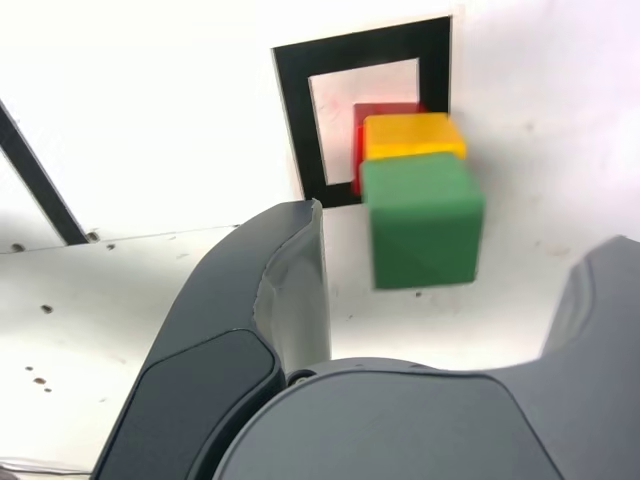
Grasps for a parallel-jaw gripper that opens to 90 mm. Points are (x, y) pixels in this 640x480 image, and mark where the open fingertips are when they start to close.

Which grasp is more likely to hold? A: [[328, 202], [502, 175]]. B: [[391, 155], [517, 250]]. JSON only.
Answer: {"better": "A", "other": "slips"}

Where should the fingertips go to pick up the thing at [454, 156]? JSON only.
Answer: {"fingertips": [[340, 213], [488, 200]]}

